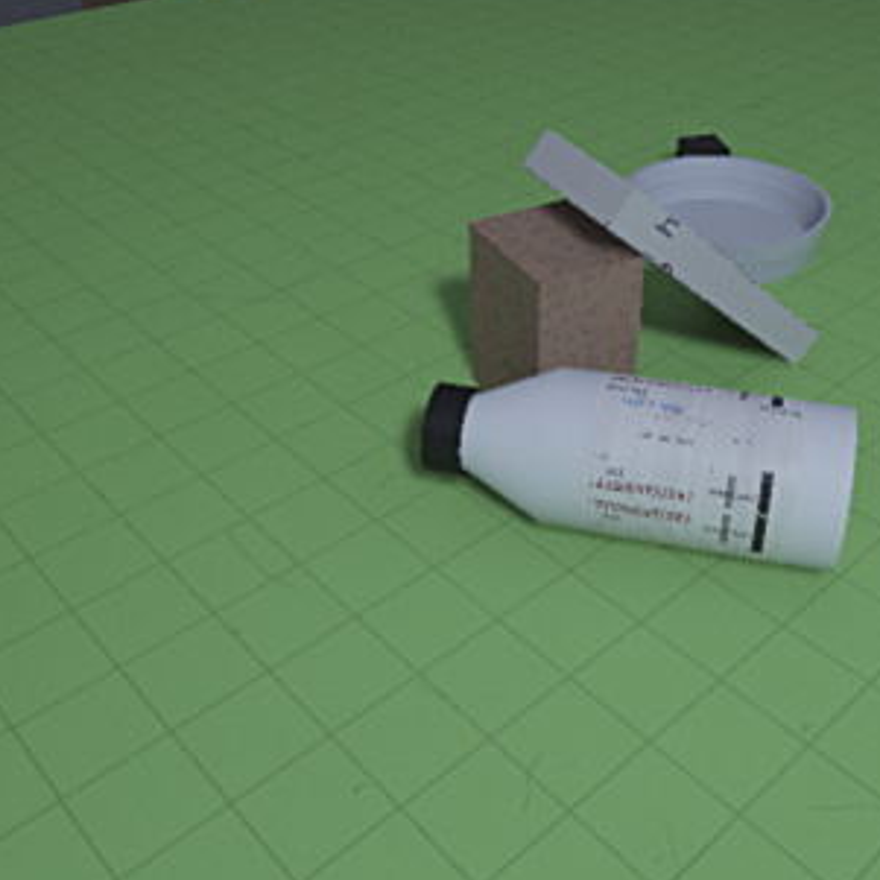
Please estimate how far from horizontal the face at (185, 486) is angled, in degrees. 0
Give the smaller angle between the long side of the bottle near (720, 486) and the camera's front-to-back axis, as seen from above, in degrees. 70
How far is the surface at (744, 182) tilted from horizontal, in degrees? 77
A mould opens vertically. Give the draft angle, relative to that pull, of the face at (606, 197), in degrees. 41
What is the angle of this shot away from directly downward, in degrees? 52
